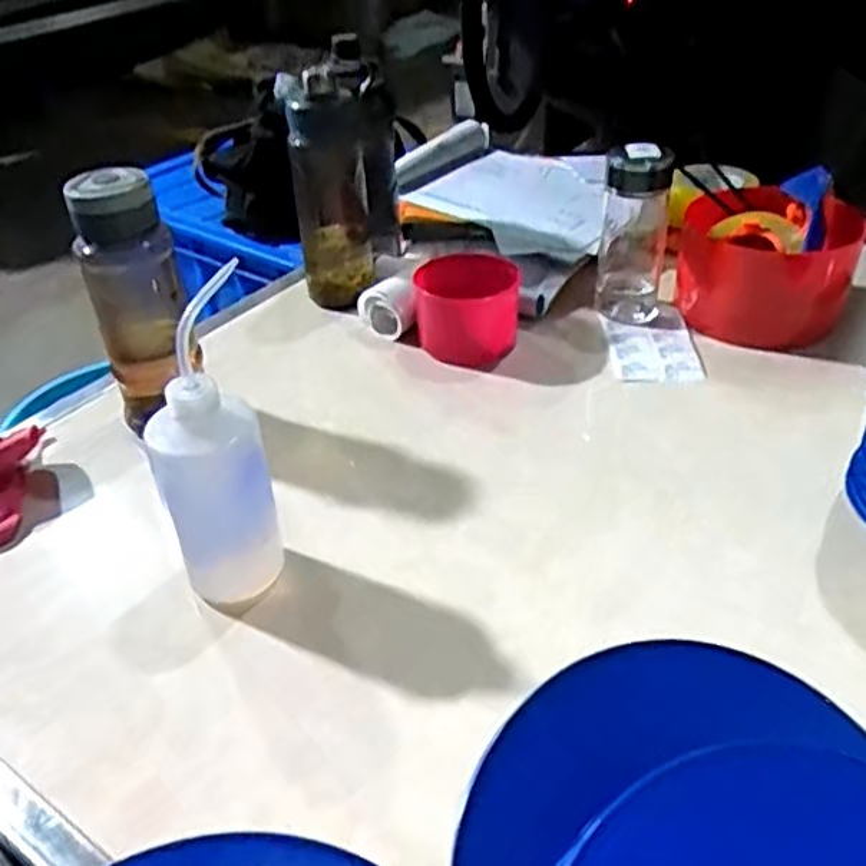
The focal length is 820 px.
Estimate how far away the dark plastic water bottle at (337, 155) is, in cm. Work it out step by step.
Edge pixels: (332, 46), (372, 283)
Real span ≈ 26.2 cm
Apparent span = √((372 - 332)² + (283 - 46)²) = 240 px
Depth = focal length · real span / apparent span = 820 · 26.2 / 240 = 89.5 cm
